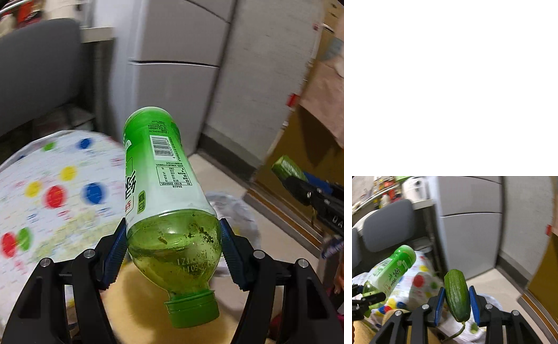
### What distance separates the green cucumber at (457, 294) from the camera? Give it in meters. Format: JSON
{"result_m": 0.103}

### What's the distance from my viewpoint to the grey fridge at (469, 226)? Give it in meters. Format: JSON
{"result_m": 0.581}

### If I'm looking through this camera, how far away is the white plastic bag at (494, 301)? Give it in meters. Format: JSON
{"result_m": 0.380}

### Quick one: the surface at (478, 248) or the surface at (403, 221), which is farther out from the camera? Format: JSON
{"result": "surface at (478, 248)"}

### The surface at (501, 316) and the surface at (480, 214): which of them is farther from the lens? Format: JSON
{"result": "surface at (480, 214)"}

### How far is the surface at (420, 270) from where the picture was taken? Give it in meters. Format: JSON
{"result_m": 0.322}

